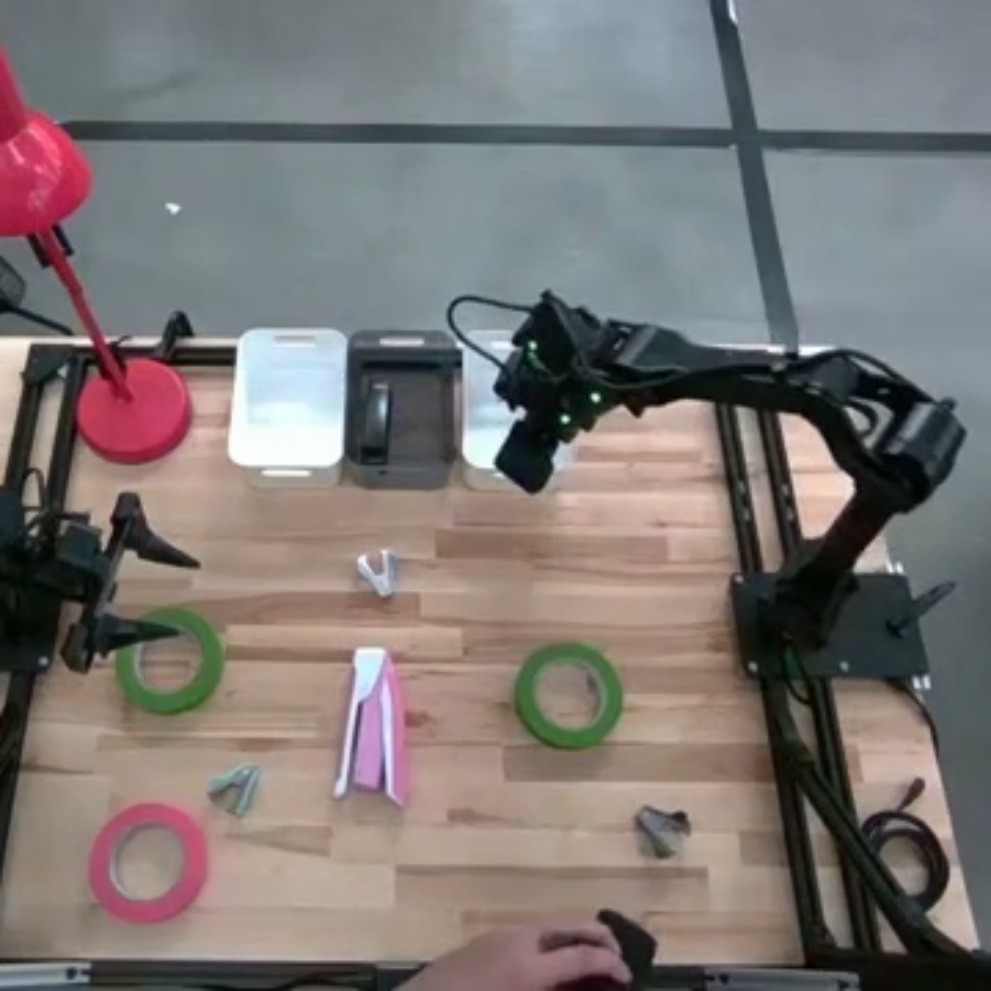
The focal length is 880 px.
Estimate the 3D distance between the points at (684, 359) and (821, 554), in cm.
24.5
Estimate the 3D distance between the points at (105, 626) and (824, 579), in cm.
71.3
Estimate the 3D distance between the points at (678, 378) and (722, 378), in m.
0.05
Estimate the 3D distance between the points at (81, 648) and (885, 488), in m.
0.71
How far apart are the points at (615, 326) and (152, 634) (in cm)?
55.7
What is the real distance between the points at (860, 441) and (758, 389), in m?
0.09
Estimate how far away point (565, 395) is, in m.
0.94
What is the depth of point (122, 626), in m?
0.85
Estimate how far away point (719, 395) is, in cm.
78.7
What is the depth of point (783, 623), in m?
0.95
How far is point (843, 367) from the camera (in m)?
0.71
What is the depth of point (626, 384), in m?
0.83
